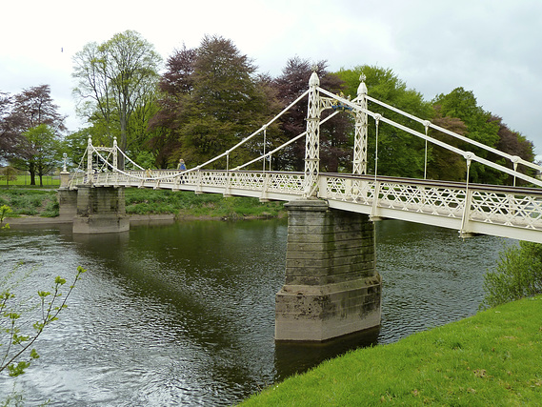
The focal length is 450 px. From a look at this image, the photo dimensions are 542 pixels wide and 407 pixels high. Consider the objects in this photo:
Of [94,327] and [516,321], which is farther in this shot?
[94,327]

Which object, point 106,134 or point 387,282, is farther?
point 106,134

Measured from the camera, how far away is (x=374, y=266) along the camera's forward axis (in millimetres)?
14391

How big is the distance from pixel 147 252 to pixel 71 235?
30.3 ft

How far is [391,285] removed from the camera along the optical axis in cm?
1785

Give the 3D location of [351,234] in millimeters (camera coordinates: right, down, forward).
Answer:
(2400, 944, 13507)

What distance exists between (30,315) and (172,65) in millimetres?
32425

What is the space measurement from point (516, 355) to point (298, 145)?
107 feet

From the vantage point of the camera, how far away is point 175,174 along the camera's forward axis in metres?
23.3

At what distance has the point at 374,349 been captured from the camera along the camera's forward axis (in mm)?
9901

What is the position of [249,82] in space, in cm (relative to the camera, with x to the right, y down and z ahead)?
(-174, -959, 3540)

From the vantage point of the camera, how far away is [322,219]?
41.9ft

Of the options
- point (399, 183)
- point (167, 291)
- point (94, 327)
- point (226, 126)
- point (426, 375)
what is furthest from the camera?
point (226, 126)

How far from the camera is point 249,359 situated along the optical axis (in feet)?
37.1

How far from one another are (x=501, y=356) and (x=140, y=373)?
769cm

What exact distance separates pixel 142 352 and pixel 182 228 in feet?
81.9

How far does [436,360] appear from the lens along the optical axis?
8130 millimetres

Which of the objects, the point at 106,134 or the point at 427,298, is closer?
the point at 427,298

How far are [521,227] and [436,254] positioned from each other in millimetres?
15857

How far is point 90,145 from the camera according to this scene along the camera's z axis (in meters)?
36.5

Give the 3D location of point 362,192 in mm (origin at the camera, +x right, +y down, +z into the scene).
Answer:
(2483, -311, 12235)

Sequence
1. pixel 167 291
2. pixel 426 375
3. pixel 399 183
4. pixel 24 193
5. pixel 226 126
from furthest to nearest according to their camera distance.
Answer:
pixel 24 193
pixel 226 126
pixel 167 291
pixel 399 183
pixel 426 375

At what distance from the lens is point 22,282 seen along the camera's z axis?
17.9 meters
